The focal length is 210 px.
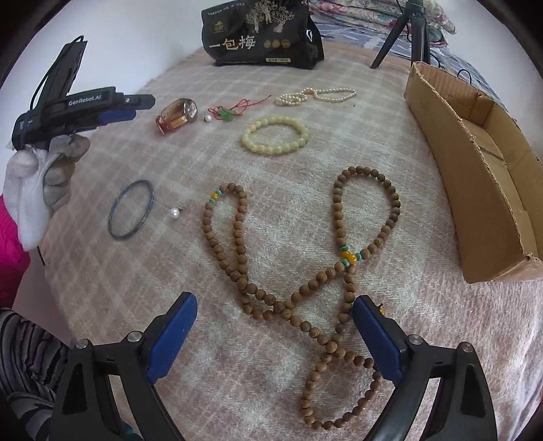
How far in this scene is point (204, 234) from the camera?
152mm

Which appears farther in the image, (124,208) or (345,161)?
(124,208)

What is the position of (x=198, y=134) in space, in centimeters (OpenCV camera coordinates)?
(-8.6, -11.6, 20.9)

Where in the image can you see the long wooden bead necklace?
(322, 277)

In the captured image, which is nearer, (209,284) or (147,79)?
(209,284)

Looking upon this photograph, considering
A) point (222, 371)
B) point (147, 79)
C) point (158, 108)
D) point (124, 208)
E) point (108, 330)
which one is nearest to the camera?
point (222, 371)

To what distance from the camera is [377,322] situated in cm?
8.1

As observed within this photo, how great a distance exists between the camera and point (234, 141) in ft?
0.629

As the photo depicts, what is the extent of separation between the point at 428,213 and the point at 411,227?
0.024m

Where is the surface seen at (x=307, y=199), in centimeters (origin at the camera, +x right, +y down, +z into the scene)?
(2.5, -2.7, 15.1)

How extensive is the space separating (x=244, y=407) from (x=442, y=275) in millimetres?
161

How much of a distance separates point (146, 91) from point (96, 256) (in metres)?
0.418

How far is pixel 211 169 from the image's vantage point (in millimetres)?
180

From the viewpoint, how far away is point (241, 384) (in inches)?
4.15

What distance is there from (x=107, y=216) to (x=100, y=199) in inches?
1.87

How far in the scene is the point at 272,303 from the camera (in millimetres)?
122

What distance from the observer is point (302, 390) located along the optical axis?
0.325 feet

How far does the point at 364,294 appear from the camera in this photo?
108 millimetres
